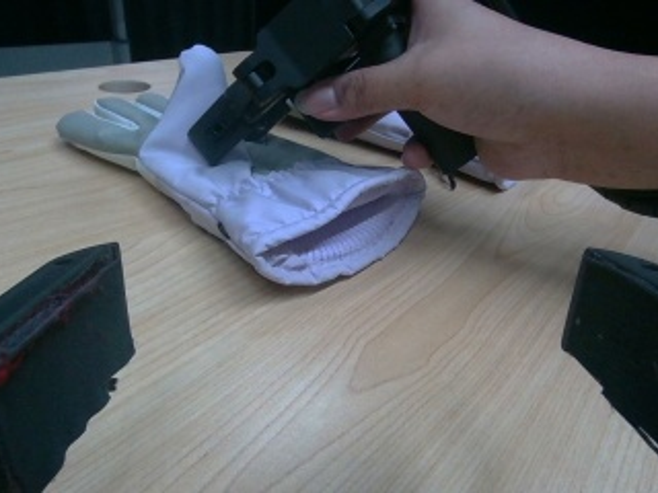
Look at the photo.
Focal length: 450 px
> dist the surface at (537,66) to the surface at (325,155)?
4.6 inches
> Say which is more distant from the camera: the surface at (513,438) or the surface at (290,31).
The surface at (290,31)
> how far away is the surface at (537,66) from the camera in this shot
7.1 inches
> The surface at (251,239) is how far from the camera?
7.4 inches
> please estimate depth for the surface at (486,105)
7.5 inches
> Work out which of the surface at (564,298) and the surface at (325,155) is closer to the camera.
The surface at (564,298)
